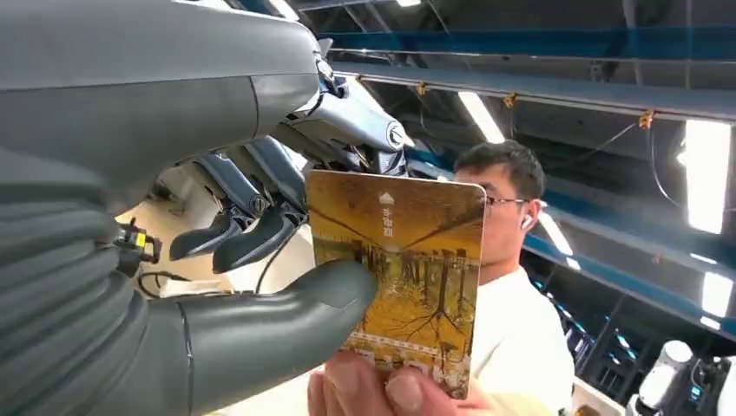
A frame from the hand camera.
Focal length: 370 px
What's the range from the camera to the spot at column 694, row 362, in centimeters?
140.8 centimeters

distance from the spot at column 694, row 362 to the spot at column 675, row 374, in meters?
0.086 meters

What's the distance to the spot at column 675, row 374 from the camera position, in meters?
1.409 meters

